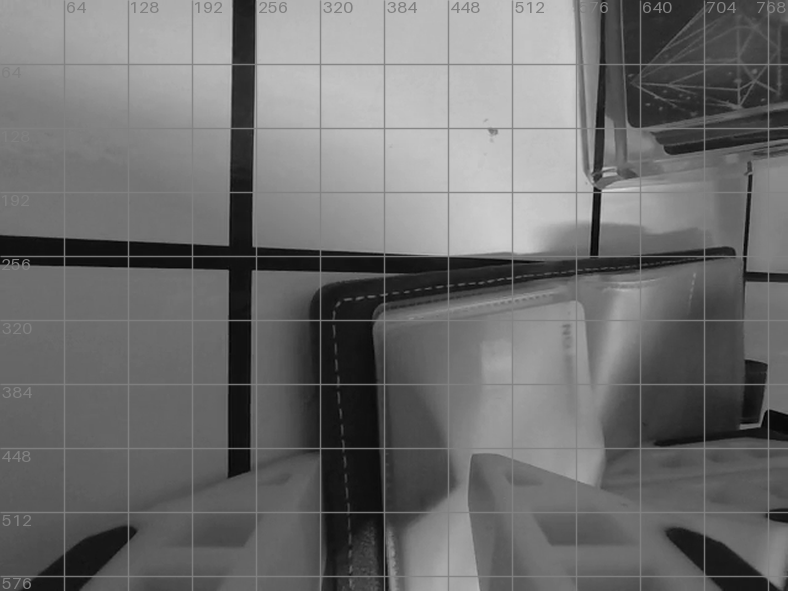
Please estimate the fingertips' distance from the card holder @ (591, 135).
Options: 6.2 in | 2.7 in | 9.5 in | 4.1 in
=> 4.1 in
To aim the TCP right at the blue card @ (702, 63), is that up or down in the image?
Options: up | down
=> up
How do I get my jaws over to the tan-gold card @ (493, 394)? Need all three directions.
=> right: 0.8 in, up: 0.4 in, forward: 0.5 in
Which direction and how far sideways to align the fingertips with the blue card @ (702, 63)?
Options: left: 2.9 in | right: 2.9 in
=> right: 2.9 in
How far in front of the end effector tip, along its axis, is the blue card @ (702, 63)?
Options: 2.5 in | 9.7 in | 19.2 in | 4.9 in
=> 2.5 in
